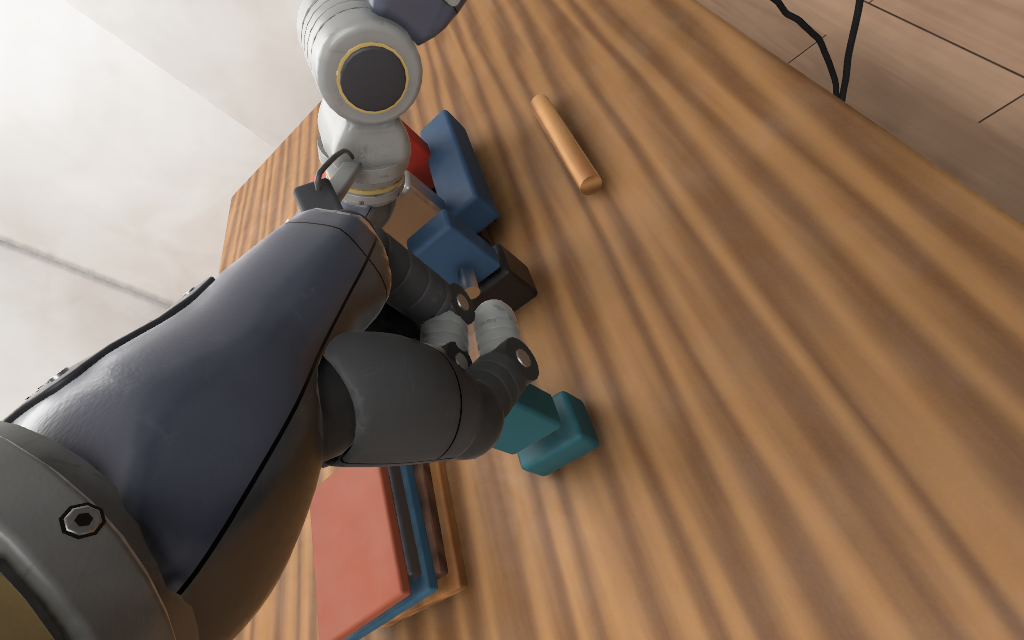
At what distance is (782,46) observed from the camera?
4.440 feet

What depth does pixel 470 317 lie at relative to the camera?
171mm

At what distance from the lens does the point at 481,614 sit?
1.296 ft

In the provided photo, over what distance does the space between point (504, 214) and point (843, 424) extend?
1.317ft

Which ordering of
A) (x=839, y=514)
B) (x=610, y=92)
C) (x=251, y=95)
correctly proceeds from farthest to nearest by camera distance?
(x=251, y=95) → (x=610, y=92) → (x=839, y=514)

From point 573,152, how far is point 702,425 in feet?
1.02

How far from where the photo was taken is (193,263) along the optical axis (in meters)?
2.74

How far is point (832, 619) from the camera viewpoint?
0.27 meters

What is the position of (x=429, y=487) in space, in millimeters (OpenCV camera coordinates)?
(-77, 156, 454)

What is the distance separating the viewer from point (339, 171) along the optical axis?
0.32 m

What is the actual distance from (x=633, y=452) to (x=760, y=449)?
0.09 meters

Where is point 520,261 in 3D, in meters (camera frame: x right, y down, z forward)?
(0.009, -0.061, 0.508)

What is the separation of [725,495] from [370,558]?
0.28 m

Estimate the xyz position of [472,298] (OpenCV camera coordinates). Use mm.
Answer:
(-36, -19, 439)

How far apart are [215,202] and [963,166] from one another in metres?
2.88

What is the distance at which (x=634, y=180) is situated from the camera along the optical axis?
0.48 m

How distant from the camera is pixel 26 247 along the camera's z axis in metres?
2.42

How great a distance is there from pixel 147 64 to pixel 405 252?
2.56 m

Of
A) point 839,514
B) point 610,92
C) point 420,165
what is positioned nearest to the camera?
point 839,514

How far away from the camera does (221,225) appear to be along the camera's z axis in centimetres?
260.8

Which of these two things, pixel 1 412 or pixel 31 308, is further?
pixel 31 308

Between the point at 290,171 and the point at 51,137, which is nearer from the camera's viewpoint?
the point at 290,171

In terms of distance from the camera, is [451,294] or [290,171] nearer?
[451,294]
